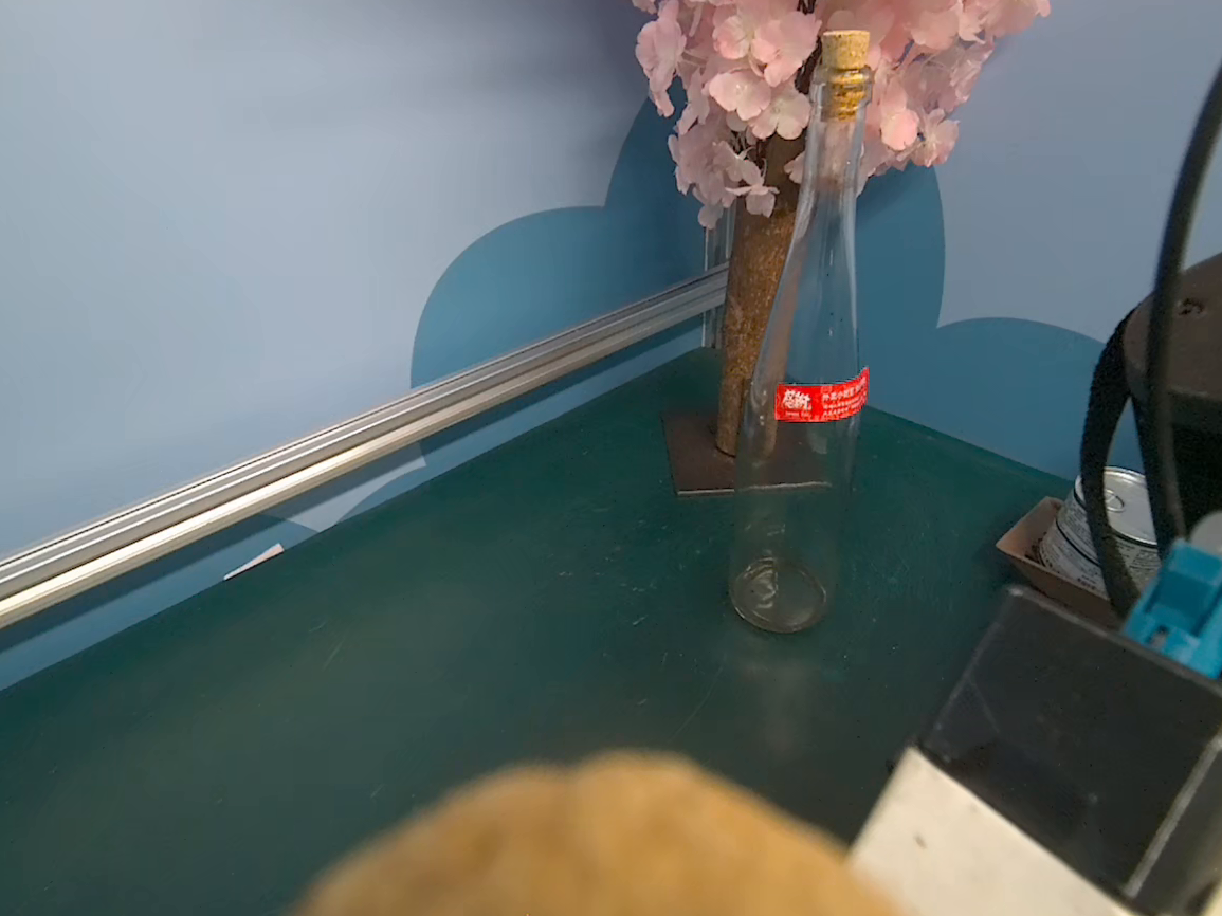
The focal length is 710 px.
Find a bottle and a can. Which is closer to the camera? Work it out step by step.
Bottle: pixel (805, 396), depth ≈ 40.8 cm
Can: pixel (1067, 550), depth ≈ 50.7 cm
Compare the depths: 40.8 < 50.7
Answer: bottle
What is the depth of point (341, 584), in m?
0.539
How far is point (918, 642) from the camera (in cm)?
48.7
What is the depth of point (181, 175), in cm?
46.2
